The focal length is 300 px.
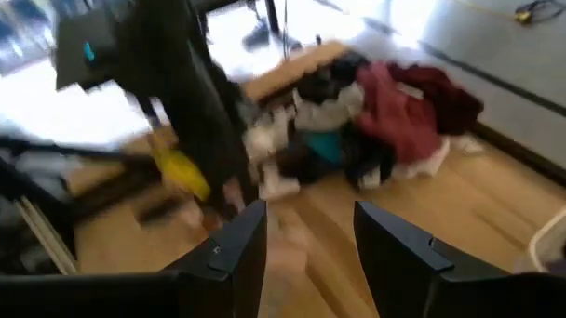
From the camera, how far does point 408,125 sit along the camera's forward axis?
47.6 centimetres

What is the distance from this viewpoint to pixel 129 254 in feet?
1.710

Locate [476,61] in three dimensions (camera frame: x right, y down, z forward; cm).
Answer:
(131.4, -66.2, 201.1)

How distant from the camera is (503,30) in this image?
2.179 metres

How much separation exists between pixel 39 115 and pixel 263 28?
1.928m

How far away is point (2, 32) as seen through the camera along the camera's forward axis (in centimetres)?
250.4

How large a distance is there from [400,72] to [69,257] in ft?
2.249

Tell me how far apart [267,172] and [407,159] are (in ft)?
0.791

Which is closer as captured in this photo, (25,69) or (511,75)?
(511,75)

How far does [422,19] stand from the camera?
2.465 meters

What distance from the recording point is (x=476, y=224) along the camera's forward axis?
449 mm

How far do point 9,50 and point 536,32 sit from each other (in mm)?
4166

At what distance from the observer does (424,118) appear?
527 mm

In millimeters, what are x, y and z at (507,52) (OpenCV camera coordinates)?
(1530, -725, 2004)

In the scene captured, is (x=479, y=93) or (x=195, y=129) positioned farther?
(x=479, y=93)

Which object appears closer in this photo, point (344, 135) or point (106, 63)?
point (344, 135)

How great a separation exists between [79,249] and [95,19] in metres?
0.895

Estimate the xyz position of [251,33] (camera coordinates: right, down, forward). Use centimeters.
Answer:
(-27.4, -110.7, 266.7)

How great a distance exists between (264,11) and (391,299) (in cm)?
294.8

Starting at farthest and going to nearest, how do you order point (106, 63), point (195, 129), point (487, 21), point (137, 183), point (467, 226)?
point (487, 21) > point (106, 63) > point (137, 183) > point (467, 226) > point (195, 129)

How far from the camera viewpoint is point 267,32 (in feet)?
8.651

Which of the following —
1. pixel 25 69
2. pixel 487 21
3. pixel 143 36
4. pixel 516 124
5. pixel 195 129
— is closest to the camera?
pixel 143 36

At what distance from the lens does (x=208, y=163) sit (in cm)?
29.1
